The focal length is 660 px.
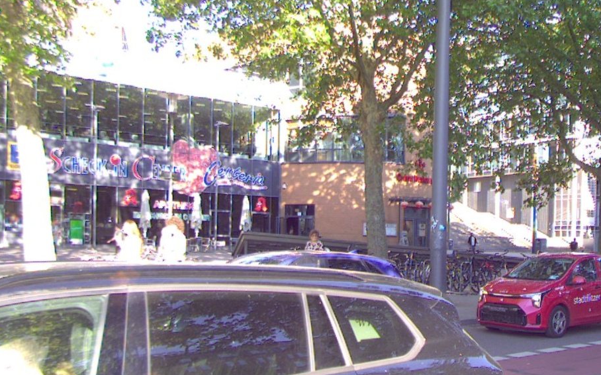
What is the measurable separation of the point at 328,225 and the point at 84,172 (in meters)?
15.6

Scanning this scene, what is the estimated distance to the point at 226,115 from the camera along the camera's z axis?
51719 mm

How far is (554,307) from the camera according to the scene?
35.9 ft

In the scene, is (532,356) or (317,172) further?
(317,172)

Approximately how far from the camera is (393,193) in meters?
44.9

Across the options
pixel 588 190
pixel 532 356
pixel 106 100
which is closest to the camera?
pixel 532 356

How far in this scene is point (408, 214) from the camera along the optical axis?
49256 mm

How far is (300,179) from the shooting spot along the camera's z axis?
46.4 m

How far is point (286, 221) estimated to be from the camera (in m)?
50.7

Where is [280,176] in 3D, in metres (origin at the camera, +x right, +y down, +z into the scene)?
(-1.28, -0.69, 47.24)

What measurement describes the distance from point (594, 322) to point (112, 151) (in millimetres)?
33782

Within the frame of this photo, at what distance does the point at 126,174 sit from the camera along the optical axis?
41850 mm

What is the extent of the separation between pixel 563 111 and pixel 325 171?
21165 millimetres

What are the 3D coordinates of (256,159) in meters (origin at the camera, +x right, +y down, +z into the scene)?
(-2.92, -1.83, 46.40)

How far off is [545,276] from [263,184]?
3595cm

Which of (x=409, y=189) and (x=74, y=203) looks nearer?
(x=74, y=203)

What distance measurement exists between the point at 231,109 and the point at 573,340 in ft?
123

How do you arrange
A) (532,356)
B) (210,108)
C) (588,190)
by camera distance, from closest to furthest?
(532,356), (210,108), (588,190)

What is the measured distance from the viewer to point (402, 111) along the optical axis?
60.2ft

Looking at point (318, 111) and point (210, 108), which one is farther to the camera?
point (210, 108)

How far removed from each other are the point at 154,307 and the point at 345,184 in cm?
4286

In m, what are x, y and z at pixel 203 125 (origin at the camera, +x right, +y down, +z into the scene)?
(-7.66, -4.76, 55.03)

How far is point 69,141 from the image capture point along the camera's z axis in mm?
40312
